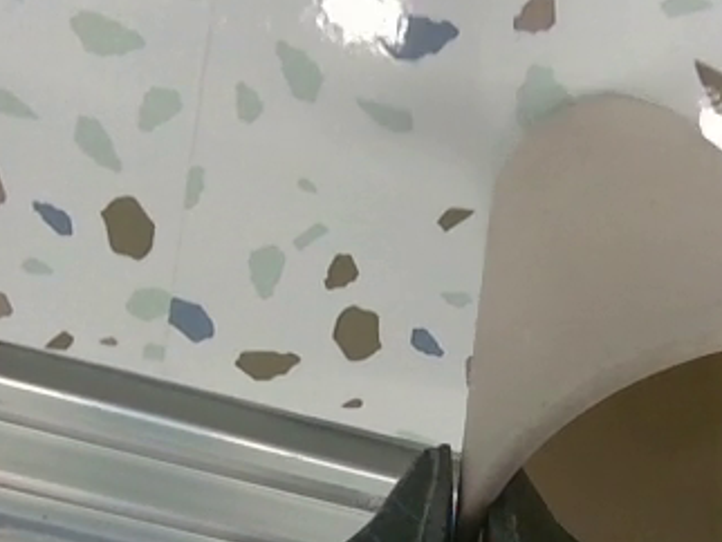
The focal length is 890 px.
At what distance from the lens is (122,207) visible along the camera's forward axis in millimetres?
256

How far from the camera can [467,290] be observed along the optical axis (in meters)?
0.25

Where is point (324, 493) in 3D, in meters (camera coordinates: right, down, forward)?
(-0.012, 0.075, 0.294)

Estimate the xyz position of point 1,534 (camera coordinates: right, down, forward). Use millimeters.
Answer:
(-126, 93, 318)

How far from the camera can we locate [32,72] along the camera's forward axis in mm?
241

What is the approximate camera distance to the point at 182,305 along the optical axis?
0.27 m

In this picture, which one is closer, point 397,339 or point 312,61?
point 312,61

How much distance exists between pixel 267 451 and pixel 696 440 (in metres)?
0.15

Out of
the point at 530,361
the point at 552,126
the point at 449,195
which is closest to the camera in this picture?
the point at 530,361

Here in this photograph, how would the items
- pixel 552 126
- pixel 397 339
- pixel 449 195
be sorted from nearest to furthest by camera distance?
1. pixel 552 126
2. pixel 449 195
3. pixel 397 339

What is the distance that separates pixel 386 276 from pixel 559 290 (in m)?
0.12

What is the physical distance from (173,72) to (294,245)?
5.4 cm

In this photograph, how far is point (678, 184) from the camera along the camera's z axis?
0.498 ft

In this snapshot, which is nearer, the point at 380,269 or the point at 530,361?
the point at 530,361

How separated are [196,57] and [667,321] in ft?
0.53

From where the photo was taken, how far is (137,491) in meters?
0.30

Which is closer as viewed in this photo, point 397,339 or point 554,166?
point 554,166

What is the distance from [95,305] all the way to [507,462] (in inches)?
7.46

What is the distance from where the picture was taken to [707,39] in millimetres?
214

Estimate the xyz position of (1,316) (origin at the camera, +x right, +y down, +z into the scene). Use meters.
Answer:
(-0.106, 0.015, 0.278)

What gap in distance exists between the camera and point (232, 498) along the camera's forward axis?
299 mm

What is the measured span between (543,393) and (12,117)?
7.34 inches

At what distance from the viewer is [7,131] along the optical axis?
0.25 meters
